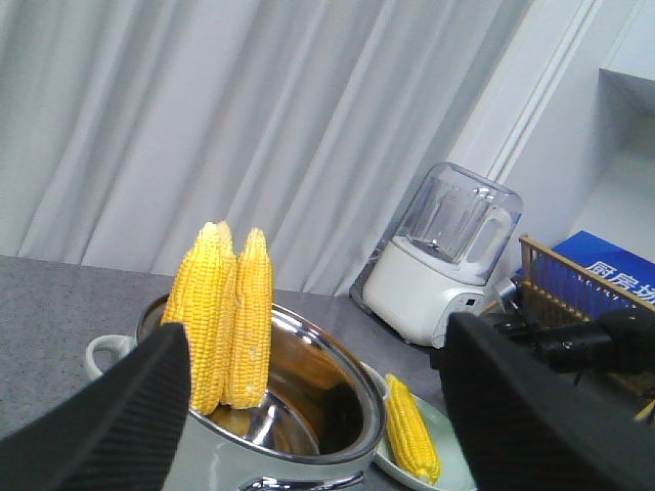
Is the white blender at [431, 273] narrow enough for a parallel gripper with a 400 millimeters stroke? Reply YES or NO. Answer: YES
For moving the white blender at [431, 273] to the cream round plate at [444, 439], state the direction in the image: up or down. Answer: down
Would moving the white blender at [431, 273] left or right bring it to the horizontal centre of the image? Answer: left
